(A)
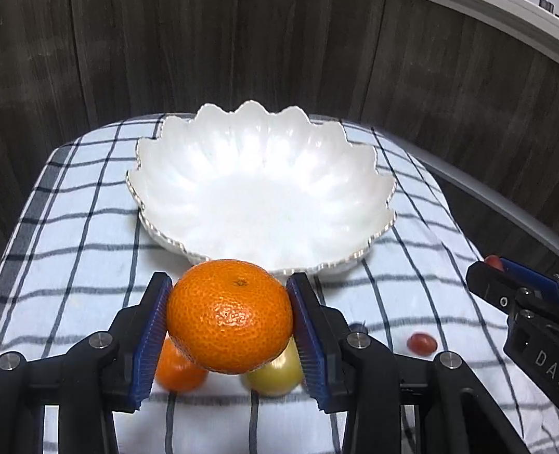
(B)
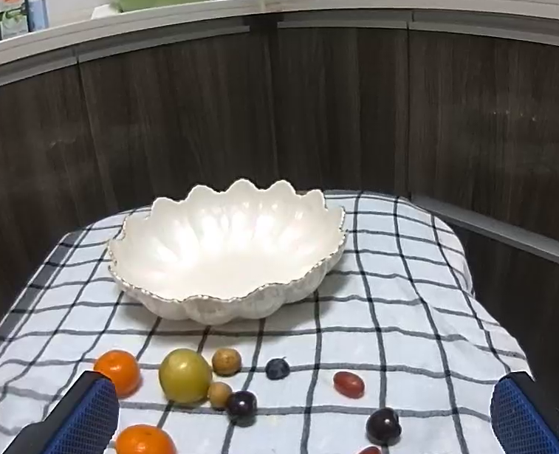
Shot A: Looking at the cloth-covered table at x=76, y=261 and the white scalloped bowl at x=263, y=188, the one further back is the white scalloped bowl.
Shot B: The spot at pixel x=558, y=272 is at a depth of 64.1 cm.
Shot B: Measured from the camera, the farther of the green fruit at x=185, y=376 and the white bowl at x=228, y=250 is the white bowl.
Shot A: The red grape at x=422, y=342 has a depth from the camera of 26.1 cm.
